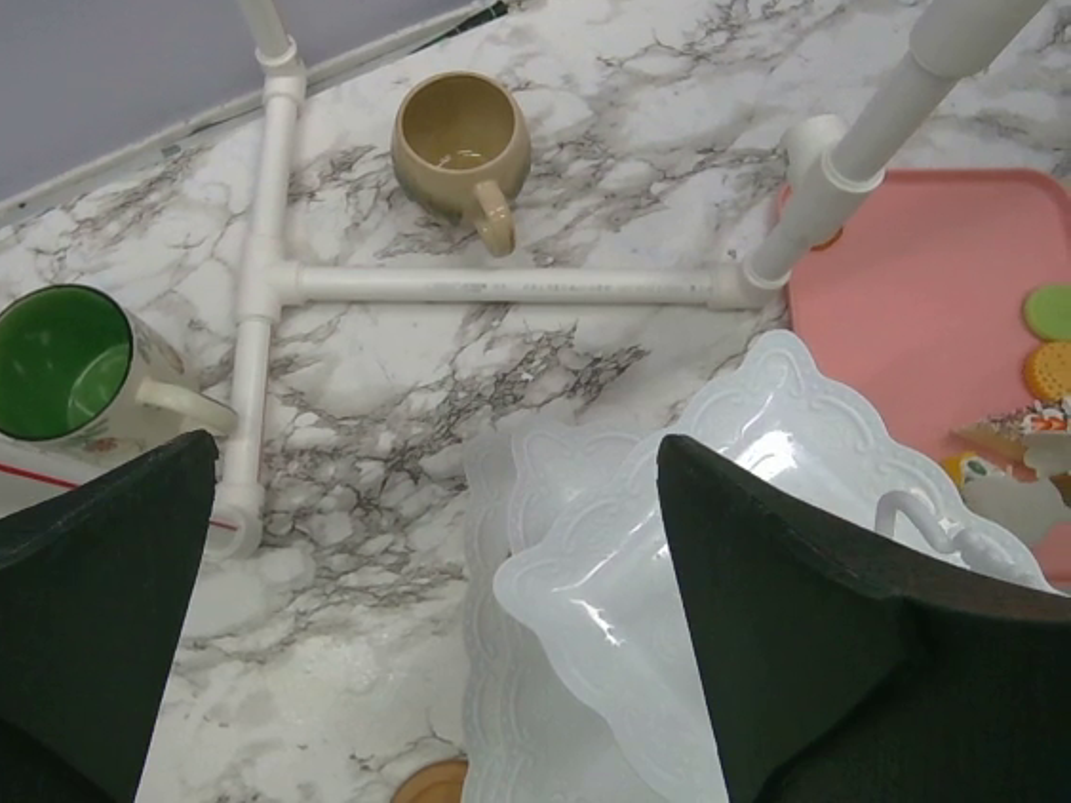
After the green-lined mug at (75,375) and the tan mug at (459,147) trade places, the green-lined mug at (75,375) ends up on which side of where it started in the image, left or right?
right
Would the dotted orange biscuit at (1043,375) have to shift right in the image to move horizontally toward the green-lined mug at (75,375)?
no
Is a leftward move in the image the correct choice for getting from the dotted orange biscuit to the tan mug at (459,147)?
yes
